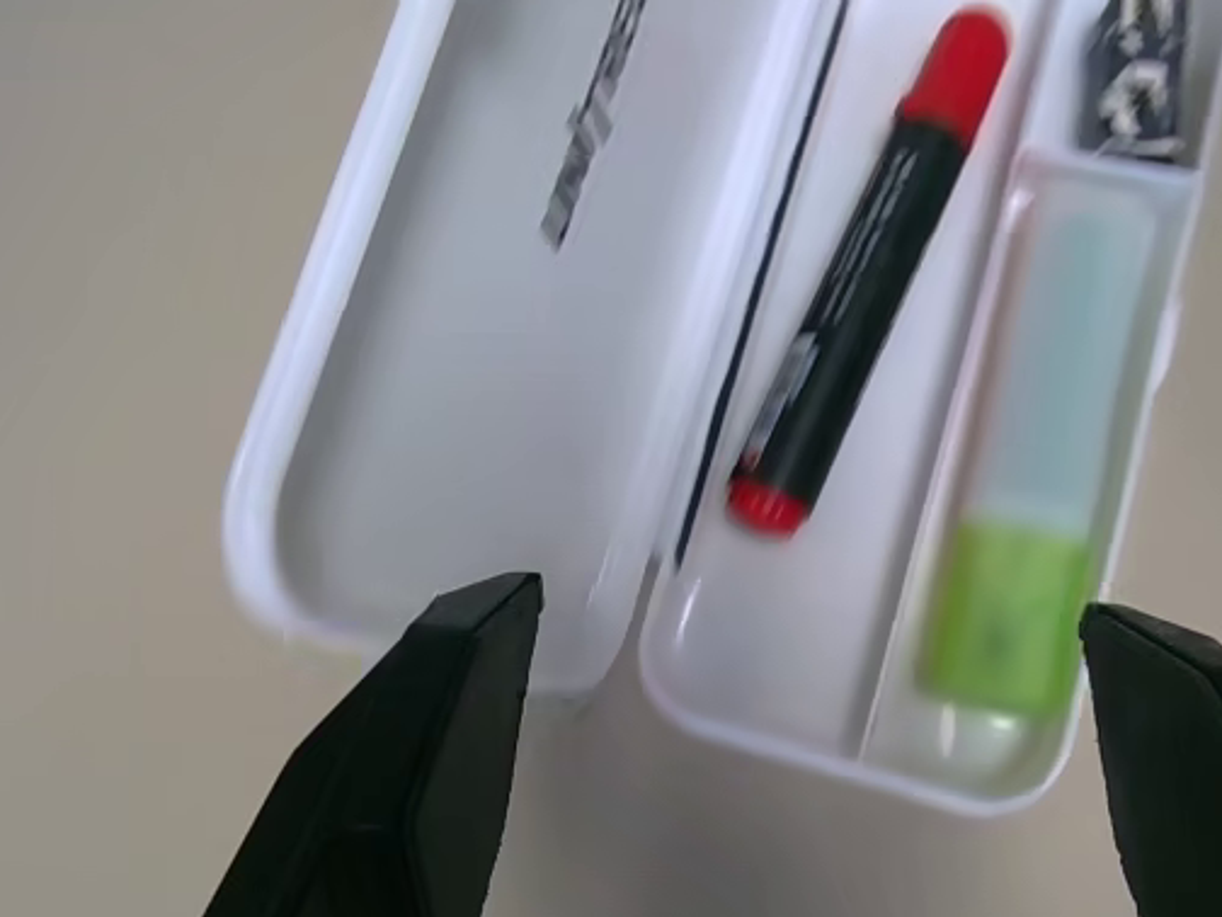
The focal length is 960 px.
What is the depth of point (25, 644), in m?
0.215
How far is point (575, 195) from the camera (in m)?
0.165
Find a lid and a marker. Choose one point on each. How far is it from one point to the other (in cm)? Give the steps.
Lid: pixel (488, 394), depth: about 15.5 cm
Marker: pixel (811, 401), depth: about 19.3 cm
Difference in the image plane: about 5.5 cm
Depth difference = 19.3 - 15.5 = 3.8 cm
Distance = sqrt(difference in the image plane^2 + depth difference^2) = sqrt(5.5^2 + 3.8^2) = 6.7 cm
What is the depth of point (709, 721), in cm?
19.2
